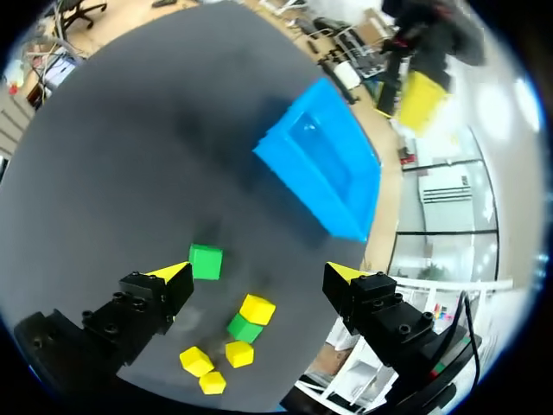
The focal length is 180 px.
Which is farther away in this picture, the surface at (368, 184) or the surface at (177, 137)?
surface at (368, 184)

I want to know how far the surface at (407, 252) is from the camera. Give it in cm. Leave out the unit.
215.5

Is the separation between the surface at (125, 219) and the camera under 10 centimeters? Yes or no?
no

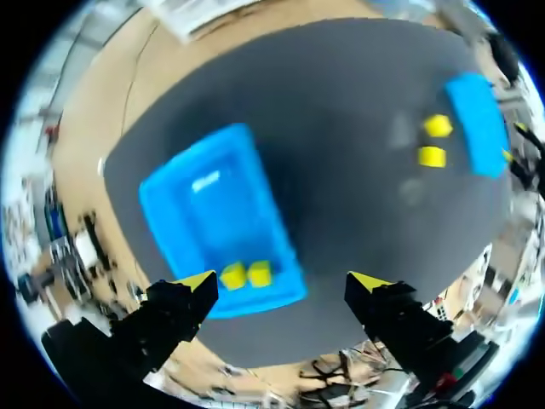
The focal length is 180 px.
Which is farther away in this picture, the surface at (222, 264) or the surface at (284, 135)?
surface at (222, 264)

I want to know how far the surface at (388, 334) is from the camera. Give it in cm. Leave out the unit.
5.0

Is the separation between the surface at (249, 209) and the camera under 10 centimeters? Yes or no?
no

